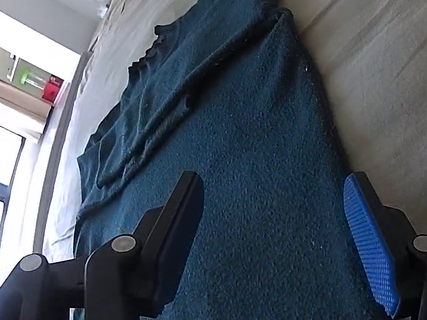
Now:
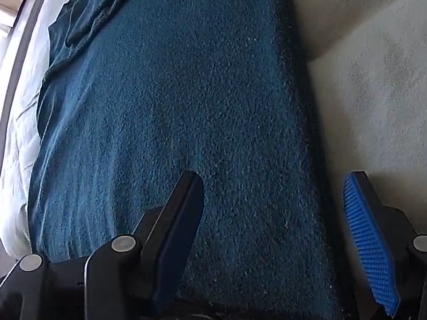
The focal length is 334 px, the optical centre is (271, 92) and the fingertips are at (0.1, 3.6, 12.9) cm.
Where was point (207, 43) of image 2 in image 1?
[261, 235]
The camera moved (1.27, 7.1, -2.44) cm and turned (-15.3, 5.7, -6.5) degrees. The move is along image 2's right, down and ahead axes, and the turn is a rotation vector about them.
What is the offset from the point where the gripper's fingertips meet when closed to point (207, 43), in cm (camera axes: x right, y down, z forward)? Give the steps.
Match in image 1: (261, 235)
Lens distortion: too large to triangulate
Estimated depth ~ 24.7 cm
Right of the camera ~ -4.9 cm
Down from the camera ~ -3.7 cm
From the fingertips = (right, down, depth) - fingertips = (-4.9, -3.7, 24.7) - (0.1, 3.6, 12.9) = (-5.0, -7.3, 11.8) cm
Between the fingers? no
